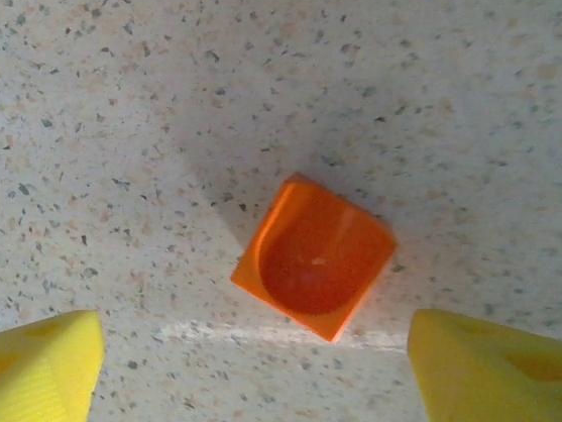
To get my fingers lined up with the orange brick at [316, 257], which way and how far do I move sideways? Reply in plain English. Probably 1.6 cm to the right.
wrist camera vertical offset from the gripper axis to the orange brick at [316, 257]
Reply in plain English. The orange brick at [316, 257] is 0.9 cm up.
So how far away from us is the orange brick at [316, 257] in this picture? Reply in plain English. The orange brick at [316, 257] sits about 10.4 cm away.
